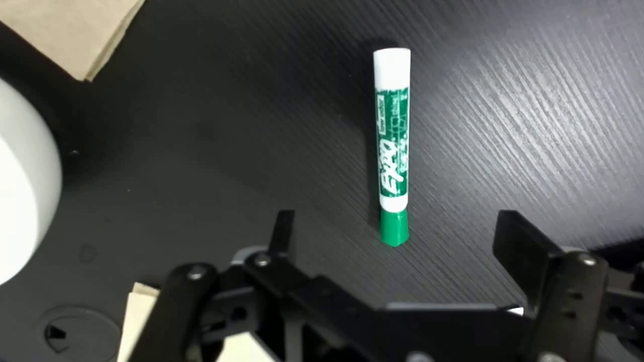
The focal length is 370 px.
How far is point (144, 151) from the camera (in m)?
0.218
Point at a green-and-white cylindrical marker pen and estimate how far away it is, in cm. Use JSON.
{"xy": [392, 59], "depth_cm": 17.9}
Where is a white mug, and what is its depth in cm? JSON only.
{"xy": [30, 160], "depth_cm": 16.1}
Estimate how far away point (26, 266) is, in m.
0.256
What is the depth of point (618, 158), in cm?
22.5
